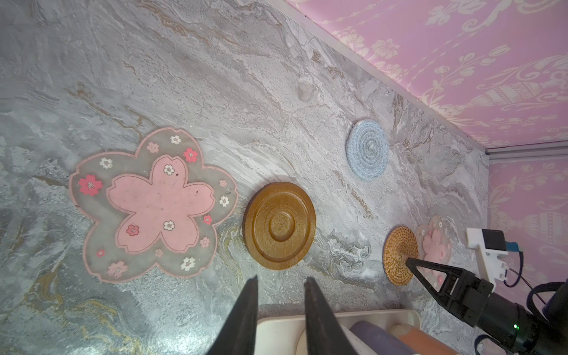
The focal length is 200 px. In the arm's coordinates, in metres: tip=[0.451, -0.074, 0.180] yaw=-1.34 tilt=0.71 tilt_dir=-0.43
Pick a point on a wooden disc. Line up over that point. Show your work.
Wooden disc: at (279, 225)
Going straight down, the gripper lands at: (214, 229)
Offset right in the image ~ 0.085 m
Offset up in the image ~ -0.002 m
Image right, in the arm's axes = (cos(yaw), sin(yaw)) = (cos(-1.34), sin(-1.34)) = (0.229, -0.973)
Image up, in the arm's axes = (-sin(yaw), cos(yaw)) = (0.973, 0.229)
Move = offset right * image right + offset up * image up = 0.085 * (0.229, -0.973) + (-0.002) * (0.973, 0.229) = (0.018, -0.083) m
New position = tip + move = (0.451, -0.074) + (0.018, -0.083) = (0.469, -0.157) m
Length of the move = sqrt(0.018**2 + (-0.083)**2) = 0.085 m
Already lined up (within 0.02 m)? 0.085 >= 0.02, so no
